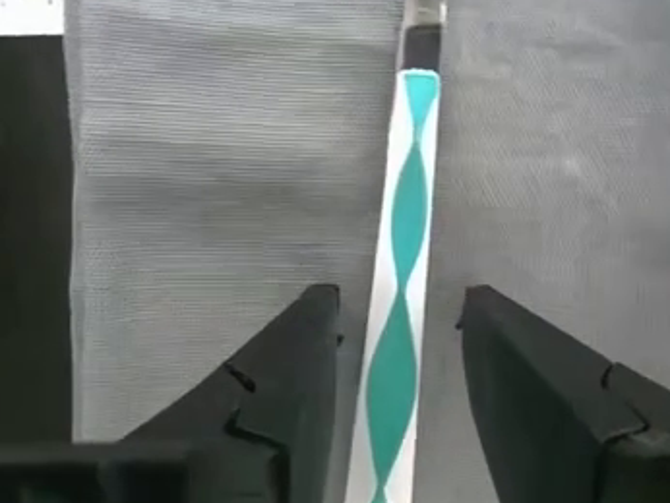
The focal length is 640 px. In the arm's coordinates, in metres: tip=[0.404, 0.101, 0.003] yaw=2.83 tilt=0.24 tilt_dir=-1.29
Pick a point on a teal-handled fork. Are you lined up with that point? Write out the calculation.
Teal-handled fork: at (403, 254)
Going straight down, the gripper lands at: (410, 321)
Offset right in the picture ≈ -0.001 m
Offset up in the picture ≈ 0.013 m
Picture right, in the arm's axes = (cos(yaw), sin(yaw)) = (cos(2.83), sin(2.83)) = (-0.952, 0.307)
Picture up, in the arm's axes = (-sin(yaw), cos(yaw)) = (-0.307, -0.952)
Move = offset right × picture right + offset up × picture up = -0.001 × (-0.952, 0.307) + 0.013 × (-0.307, -0.952) = (-0.003, -0.013) m
New position = tip + move = (0.404, 0.101) + (-0.003, -0.013) = (0.401, 0.088) m
Distance to move = √((-0.003)² + (-0.013)²) = 0.013 m
Lined up (within 0.02 m)? 0.013 < 0.02, so yes
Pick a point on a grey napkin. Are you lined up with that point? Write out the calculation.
Grey napkin: at (202, 157)
Going straight down, the gripper lands at: (410, 321)
Offset right in the picture ≈ -0.034 m
Offset up in the picture ≈ 0.029 m
Picture right, in the arm's axes = (cos(yaw), sin(yaw)) = (cos(2.83), sin(2.83)) = (-0.952, 0.307)
Picture up, in the arm's axes = (-sin(yaw), cos(yaw)) = (-0.307, -0.952)
Move = offset right × picture right + offset up × picture up = -0.034 × (-0.952, 0.307) + 0.029 × (-0.307, -0.952) = (0.023, -0.038) m
New position = tip + move = (0.404, 0.101) + (0.023, -0.038) = (0.427, 0.063) m
Distance to move = √(0.023² + (-0.038)²) = 0.044 m
Lined up (within 0.02 m)? 0.044 ≥ 0.02, so no
